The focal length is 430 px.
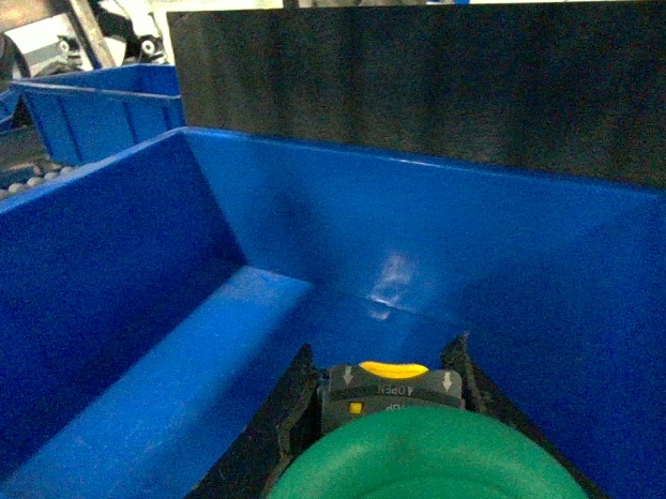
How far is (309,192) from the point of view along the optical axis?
0.427m

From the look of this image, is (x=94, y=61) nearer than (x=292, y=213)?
No

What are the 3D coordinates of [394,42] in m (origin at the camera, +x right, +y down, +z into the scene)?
(0.048, -0.162, 0.338)

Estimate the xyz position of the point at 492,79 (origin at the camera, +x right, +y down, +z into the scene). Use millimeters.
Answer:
(117, -125, 316)

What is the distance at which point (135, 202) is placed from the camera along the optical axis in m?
0.432

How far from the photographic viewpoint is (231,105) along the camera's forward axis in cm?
44.4

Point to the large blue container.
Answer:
[109,284]

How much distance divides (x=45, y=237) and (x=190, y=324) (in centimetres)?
15.7

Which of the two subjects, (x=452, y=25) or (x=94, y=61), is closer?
(x=452, y=25)

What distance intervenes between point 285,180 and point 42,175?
0.834 metres

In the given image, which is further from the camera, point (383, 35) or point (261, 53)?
point (261, 53)

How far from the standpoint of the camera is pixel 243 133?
44.5 cm

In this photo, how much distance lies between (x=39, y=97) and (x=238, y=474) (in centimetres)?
102.8

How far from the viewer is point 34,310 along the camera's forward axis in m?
0.368

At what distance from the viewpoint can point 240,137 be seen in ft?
1.435

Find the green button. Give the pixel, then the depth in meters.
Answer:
(425, 469), 0.059 meters

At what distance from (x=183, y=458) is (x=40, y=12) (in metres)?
1.168

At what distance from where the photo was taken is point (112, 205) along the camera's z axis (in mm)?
413

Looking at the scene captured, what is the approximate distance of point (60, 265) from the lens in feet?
1.245
